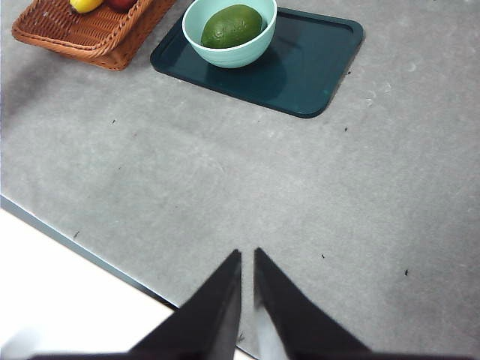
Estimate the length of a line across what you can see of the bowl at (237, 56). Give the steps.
Physical size: about 10.8 cm
Opposite edges: (184, 34), (273, 34)
Size in pixels = 273 - 184 = 89 px
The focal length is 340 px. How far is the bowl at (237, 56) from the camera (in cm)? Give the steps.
Depth = focal length * physical size / size in pixels = 340 * 10.8 / 89 = 41.3 cm
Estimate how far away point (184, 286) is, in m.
0.338
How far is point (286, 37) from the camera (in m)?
0.471
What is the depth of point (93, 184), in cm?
41.4
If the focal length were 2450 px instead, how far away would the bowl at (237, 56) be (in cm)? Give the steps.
Depth = focal length * physical size / size in pixels = 2450 * 10.8 / 89 = 297.3 cm
